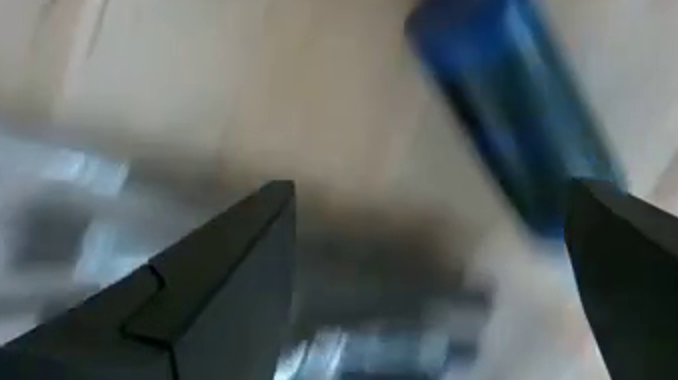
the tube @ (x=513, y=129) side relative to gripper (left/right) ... Right
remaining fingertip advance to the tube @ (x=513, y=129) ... 56 mm
